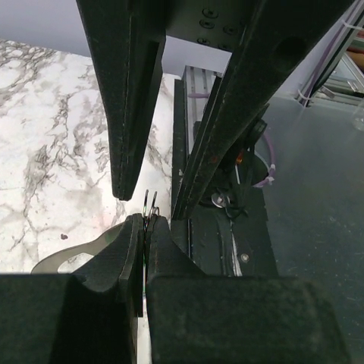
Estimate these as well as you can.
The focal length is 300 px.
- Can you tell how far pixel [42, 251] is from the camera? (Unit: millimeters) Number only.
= 351
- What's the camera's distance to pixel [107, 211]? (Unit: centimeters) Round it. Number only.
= 41
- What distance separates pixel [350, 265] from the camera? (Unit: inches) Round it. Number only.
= 18
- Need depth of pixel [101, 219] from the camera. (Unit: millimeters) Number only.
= 401
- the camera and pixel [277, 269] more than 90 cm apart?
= Nope
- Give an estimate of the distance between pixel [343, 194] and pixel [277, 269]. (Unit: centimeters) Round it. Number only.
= 24
